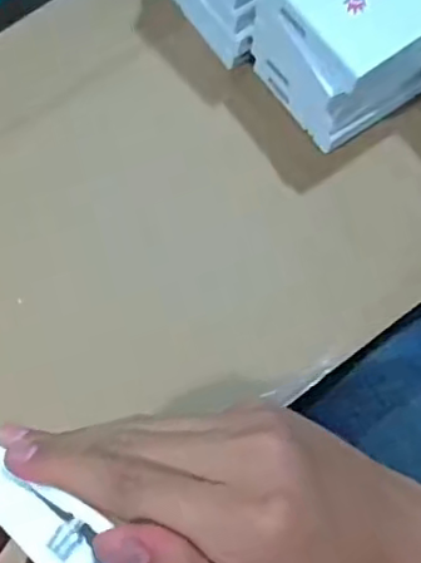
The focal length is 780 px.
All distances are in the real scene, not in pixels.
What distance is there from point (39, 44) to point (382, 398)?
0.34 metres

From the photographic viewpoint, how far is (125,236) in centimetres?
55.8

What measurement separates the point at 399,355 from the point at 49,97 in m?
0.30

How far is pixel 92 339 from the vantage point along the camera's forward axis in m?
0.56

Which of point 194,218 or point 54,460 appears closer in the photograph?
point 54,460

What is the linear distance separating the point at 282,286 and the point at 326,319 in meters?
0.04

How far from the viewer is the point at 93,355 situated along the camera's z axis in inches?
22.01

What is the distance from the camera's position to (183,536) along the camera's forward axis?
25.5 centimetres

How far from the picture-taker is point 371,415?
1.733 ft

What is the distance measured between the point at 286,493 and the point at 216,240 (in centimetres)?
30.4

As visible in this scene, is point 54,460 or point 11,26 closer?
point 54,460

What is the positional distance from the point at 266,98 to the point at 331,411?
0.742 feet

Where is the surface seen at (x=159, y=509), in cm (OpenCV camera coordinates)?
(-1.7, 7.6, 25.7)

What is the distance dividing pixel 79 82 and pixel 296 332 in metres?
0.23

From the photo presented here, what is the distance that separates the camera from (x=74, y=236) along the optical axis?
0.56m

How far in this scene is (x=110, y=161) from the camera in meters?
0.55

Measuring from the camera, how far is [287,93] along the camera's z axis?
0.55 m

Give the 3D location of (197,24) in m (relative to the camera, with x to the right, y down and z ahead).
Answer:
(-0.010, -0.185, 0.565)

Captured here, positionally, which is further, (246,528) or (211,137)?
(211,137)

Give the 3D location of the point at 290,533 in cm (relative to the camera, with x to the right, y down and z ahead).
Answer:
(2.5, 8.1, 25.4)

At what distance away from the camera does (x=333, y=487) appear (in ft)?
0.92
